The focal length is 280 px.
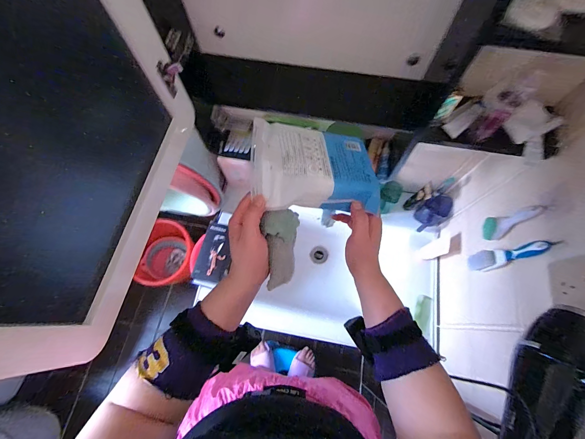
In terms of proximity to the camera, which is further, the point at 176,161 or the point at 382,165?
the point at 382,165

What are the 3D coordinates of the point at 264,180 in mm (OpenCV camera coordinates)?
(-35, -49, 353)

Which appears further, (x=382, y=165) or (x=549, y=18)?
(x=382, y=165)

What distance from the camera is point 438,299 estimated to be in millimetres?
800

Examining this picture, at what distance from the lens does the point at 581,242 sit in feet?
1.369

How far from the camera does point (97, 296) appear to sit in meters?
0.398

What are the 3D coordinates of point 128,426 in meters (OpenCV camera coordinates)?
(-0.186, 0.235, 0.319)

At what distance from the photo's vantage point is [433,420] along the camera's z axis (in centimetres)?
32.3

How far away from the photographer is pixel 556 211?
18.22 inches

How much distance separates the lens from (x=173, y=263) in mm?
1667

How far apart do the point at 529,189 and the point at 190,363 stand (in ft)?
2.156

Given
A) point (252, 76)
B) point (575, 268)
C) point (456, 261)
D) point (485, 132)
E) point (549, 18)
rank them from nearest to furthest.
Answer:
1. point (549, 18)
2. point (575, 268)
3. point (485, 132)
4. point (252, 76)
5. point (456, 261)

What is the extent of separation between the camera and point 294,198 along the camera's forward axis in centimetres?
35.2

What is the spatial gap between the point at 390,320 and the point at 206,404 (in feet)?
1.292

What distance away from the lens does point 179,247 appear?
169.3 cm

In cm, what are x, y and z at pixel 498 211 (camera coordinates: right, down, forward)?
(45.6, -1.8, 62.1)

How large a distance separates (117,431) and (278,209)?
0.307 m

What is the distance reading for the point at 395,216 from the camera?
91.0 centimetres

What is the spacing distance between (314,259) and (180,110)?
67.2 centimetres

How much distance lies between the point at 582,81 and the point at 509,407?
0.503m

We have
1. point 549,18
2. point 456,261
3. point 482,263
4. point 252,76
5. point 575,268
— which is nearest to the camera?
point 549,18

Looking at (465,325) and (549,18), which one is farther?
(465,325)

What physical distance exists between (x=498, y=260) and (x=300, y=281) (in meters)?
0.603
